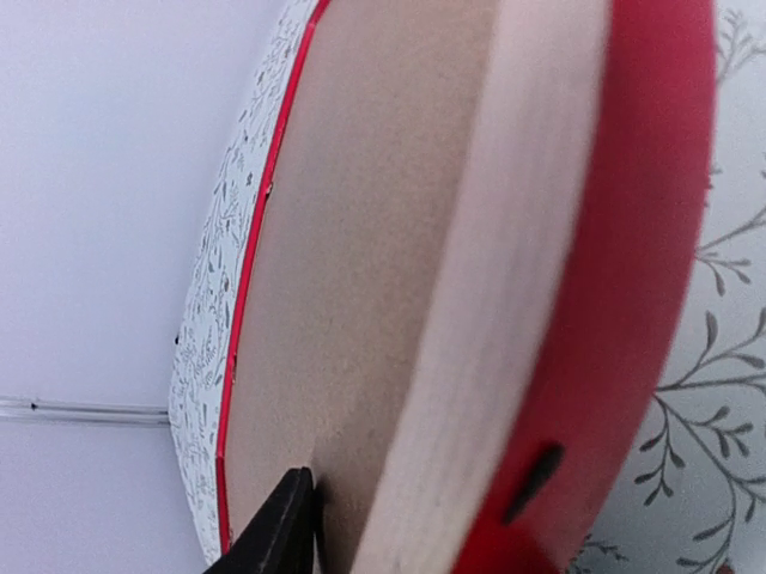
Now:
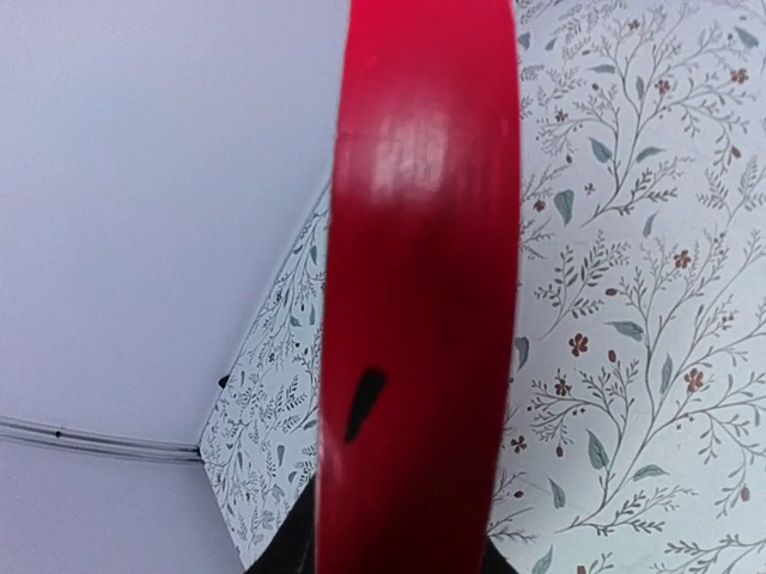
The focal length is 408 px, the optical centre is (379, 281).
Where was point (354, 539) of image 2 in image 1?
moved
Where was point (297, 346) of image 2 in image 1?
[211, 294]
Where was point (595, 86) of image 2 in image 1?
out of view
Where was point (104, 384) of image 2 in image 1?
[64, 353]
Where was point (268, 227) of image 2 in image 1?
[186, 171]
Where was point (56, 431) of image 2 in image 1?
[31, 403]
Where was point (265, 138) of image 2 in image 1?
[161, 79]
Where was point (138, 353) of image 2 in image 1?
[87, 319]
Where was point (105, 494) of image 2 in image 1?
[76, 461]
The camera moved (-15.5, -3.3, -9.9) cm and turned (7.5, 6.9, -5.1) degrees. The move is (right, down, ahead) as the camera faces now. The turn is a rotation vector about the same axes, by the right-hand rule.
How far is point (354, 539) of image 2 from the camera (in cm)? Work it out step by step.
Match in image 1: it moved, so can't triangulate
Depth ≈ 5.4 cm
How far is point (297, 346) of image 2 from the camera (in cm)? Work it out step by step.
Match in image 1: (211, 294)
Lens distortion: too large to triangulate
Depth ≈ 54.2 cm
